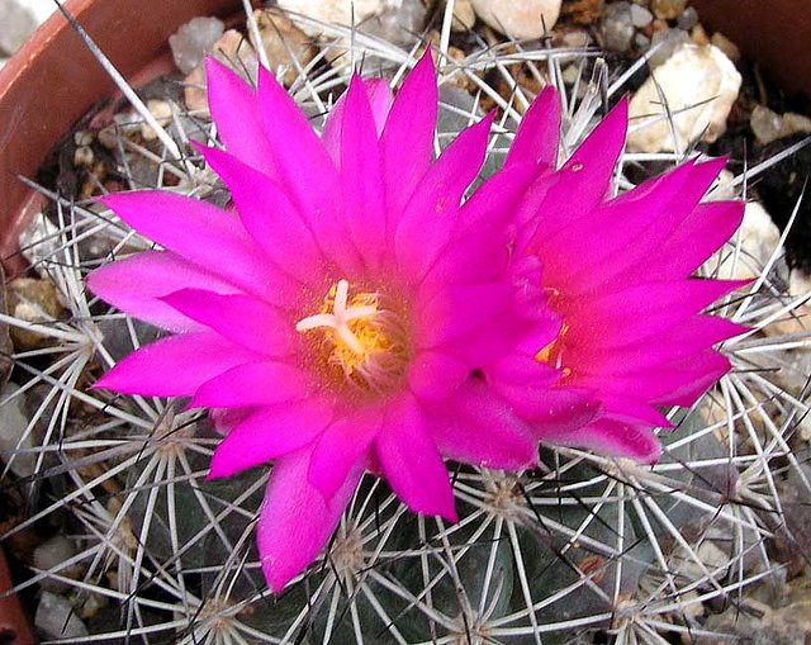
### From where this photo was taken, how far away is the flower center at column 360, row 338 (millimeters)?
145 millimeters

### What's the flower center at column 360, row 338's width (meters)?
0.011 meters

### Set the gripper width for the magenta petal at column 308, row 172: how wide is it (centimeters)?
0.5 centimeters

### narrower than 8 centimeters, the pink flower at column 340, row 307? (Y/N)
Y

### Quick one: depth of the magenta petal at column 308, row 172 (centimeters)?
14.0 centimeters

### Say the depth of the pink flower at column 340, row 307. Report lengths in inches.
5.3 inches

